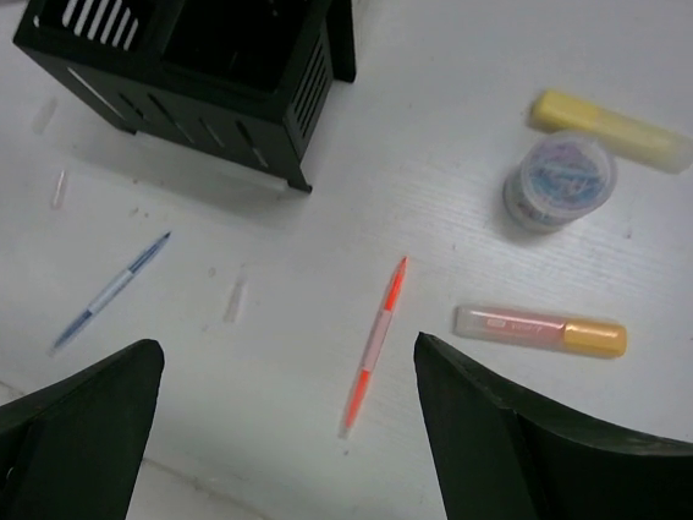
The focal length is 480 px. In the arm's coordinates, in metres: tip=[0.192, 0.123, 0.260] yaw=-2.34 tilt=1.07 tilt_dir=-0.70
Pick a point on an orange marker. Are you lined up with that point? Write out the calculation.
Orange marker: at (540, 330)
Where the gripper would land, going straight down: (338, 366)
Error right in the image ≈ 0.150 m
Error up in the image ≈ 0.024 m
Image right, in the arm's axes = (cos(yaw), sin(yaw)) = (cos(-2.34), sin(-2.34)) = (-0.696, -0.718)
Image up, in the arm's axes = (-sin(yaw), cos(yaw)) = (0.718, -0.696)
Move = error right × image right + error up × image up = 0.150 × (-0.696, -0.718) + 0.024 × (0.718, -0.696) = (-0.087, -0.124) m
Target = tip + move = (0.192, 0.123) + (-0.087, -0.124) = (0.105, -0.001) m
Distance to move = √((-0.087)² + (-0.124)²) = 0.151 m
Lined up (within 0.02 m)? 0.151 ≥ 0.02, so no
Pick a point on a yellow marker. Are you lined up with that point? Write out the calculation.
Yellow marker: at (609, 131)
Where the gripper would land, going straight down: (338, 366)
Error right in the image ≈ 0.207 m
Error up in the image ≈ 0.168 m
Image right, in the arm's axes = (cos(yaw), sin(yaw)) = (cos(-2.34), sin(-2.34)) = (-0.696, -0.718)
Image up, in the arm's axes = (-sin(yaw), cos(yaw)) = (0.718, -0.696)
Move = error right × image right + error up × image up = 0.207 × (-0.696, -0.718) + 0.168 × (0.718, -0.696) = (-0.023, -0.266) m
Target = tip + move = (0.192, 0.123) + (-0.023, -0.266) = (0.169, -0.143) m
Distance to move = √((-0.023)² + (-0.266)²) = 0.267 m
Lined up (within 0.02 m)? 0.267 ≥ 0.02, so no
